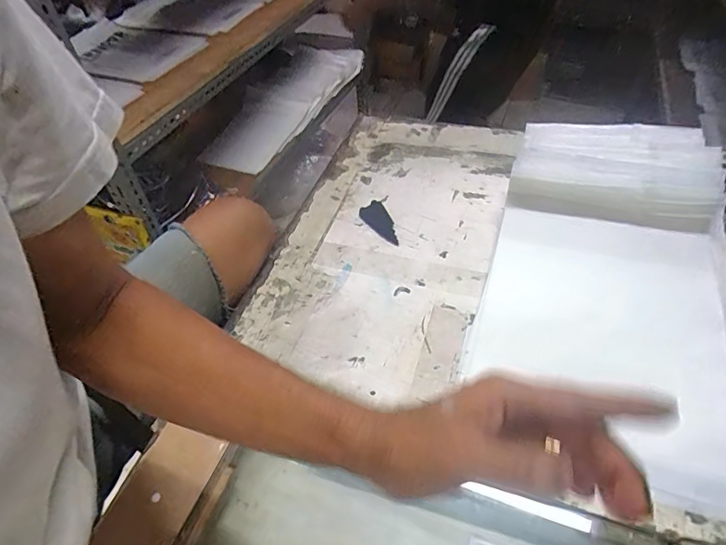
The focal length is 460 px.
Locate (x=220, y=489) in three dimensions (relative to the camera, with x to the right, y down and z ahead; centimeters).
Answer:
(-13.8, 20.9, 44.3)

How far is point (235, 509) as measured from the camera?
17.91 inches

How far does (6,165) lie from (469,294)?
48.0 centimetres

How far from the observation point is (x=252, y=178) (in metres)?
1.483

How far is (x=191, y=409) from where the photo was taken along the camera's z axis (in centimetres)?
30.4

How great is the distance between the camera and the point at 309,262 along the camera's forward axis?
2.101 feet

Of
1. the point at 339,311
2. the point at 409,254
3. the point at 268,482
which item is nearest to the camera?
the point at 268,482

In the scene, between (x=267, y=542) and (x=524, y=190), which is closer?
(x=267, y=542)

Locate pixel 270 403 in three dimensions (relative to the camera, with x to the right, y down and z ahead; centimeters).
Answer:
(-5.8, 8.2, 28.6)

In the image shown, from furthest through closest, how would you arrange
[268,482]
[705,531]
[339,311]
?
[339,311] → [268,482] → [705,531]

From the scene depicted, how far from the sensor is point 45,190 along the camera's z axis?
0.830ft

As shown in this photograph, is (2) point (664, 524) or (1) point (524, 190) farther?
(1) point (524, 190)

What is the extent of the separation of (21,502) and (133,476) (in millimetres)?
213

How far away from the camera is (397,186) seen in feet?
2.429

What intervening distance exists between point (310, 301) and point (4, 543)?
38.5cm

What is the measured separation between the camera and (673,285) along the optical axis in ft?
1.760

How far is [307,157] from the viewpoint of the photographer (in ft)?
6.039

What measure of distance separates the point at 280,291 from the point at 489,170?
399 millimetres

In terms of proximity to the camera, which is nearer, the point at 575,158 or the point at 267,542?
the point at 267,542

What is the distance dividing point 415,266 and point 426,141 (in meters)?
0.316

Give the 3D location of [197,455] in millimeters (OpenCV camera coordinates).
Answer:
(-166, 184, 460)

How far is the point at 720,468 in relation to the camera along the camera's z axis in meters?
0.414

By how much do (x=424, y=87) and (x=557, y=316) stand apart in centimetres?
161.5
